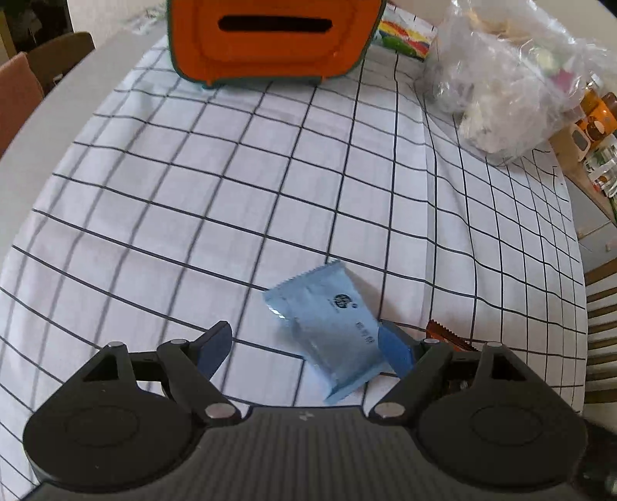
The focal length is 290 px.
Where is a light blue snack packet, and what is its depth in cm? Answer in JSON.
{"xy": [326, 315], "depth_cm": 18.3}
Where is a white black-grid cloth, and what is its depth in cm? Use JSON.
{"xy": [189, 199], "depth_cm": 20.4}
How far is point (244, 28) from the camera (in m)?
0.18
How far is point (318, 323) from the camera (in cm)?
18.0
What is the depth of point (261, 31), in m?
0.19
